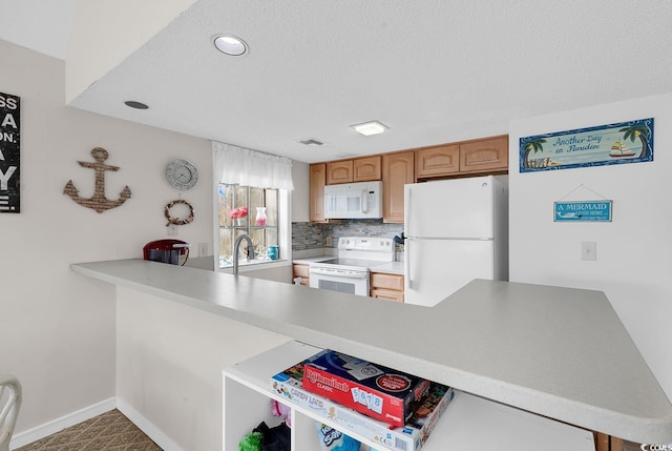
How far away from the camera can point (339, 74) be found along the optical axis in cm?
159

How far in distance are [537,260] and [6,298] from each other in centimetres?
335

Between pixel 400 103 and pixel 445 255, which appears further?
pixel 445 255

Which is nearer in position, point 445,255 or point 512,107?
point 512,107

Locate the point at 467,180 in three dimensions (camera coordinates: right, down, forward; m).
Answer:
(1.00, -0.34, 2.41)

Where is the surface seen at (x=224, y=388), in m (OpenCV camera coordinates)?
(-0.39, 0.57, 1.11)

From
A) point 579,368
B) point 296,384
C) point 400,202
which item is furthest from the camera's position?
point 400,202

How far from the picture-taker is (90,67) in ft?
5.79

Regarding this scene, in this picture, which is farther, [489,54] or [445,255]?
[445,255]

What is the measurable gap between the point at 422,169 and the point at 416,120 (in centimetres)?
94

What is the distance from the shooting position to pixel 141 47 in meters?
1.38

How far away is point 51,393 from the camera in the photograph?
2023mm

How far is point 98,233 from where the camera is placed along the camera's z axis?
219 centimetres

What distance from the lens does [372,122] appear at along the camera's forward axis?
2.34 meters

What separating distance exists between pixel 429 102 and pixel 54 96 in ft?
7.76

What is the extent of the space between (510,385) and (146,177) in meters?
2.64

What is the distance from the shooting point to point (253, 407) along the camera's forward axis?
1202 millimetres

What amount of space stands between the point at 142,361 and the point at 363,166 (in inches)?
105

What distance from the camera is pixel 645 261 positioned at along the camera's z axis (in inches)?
74.2

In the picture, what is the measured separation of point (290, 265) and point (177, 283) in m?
2.35

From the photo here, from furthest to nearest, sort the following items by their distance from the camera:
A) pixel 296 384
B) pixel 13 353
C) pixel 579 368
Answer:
pixel 13 353, pixel 296 384, pixel 579 368

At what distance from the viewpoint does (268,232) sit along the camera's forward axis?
3.72m

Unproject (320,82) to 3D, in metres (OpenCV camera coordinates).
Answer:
(-0.08, -0.76, 1.69)
